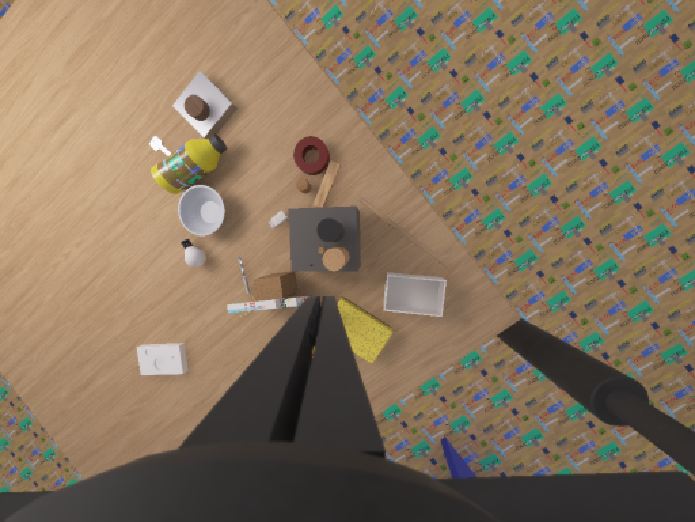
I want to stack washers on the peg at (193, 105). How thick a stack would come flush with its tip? 19 millimetres.
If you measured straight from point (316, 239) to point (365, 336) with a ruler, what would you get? 197 millimetres.
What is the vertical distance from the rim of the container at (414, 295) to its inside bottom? 33 millimetres.
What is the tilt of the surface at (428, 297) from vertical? 90 deg.
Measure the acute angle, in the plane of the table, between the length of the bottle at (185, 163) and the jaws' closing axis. 28 deg.
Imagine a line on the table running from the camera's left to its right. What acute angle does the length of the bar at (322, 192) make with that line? 66 deg.
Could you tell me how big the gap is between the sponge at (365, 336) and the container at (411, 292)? 26 millimetres.
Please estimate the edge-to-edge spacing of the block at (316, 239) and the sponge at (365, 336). 58 millimetres.
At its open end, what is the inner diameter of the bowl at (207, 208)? 86 millimetres.
